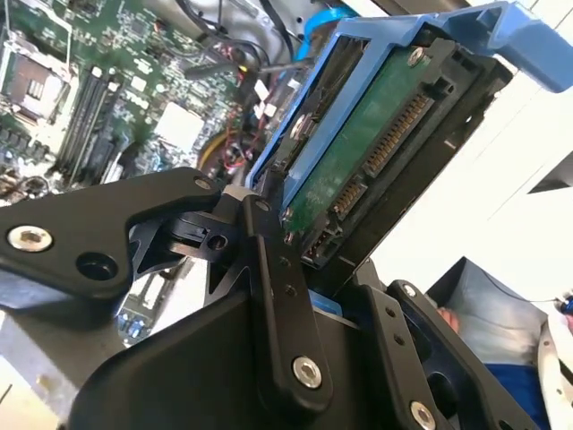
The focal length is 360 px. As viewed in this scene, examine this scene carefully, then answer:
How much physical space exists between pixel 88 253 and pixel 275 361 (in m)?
0.041

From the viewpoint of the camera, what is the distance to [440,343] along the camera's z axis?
103 mm

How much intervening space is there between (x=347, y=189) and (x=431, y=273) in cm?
55.1

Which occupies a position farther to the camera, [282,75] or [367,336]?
[282,75]

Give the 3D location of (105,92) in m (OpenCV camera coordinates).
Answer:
(-0.210, -0.141, 0.411)

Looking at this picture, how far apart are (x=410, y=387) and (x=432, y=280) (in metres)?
0.583

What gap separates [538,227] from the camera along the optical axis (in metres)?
0.636

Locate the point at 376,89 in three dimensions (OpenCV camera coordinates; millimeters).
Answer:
(29, -39, 111)

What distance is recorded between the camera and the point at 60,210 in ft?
0.242

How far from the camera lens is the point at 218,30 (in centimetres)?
38.9

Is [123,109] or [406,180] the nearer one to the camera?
[406,180]

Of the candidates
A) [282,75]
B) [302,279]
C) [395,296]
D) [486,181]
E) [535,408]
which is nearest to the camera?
[302,279]

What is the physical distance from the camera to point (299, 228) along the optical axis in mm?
122

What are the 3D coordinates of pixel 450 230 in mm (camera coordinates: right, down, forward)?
(260, 27, 554)

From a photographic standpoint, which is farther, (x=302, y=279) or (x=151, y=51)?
(x=151, y=51)

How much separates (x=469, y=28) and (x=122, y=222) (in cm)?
9.8

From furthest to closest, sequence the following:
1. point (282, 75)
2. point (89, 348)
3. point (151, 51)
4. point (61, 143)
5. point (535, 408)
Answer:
point (535, 408), point (61, 143), point (151, 51), point (282, 75), point (89, 348)

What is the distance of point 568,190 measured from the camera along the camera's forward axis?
1.908 ft

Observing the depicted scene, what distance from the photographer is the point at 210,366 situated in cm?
6.6

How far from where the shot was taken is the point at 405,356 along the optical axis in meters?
0.084

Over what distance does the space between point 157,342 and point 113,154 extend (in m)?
0.439

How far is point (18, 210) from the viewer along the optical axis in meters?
0.069

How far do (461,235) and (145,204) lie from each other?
1.866ft
